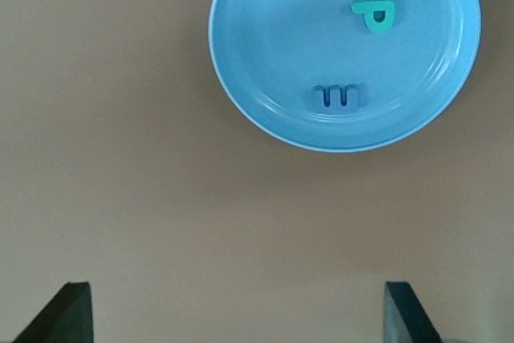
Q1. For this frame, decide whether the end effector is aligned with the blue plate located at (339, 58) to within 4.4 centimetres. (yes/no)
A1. no

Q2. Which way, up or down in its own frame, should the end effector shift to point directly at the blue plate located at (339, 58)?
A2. up

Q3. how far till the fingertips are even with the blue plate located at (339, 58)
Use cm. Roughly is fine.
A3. 24 centimetres

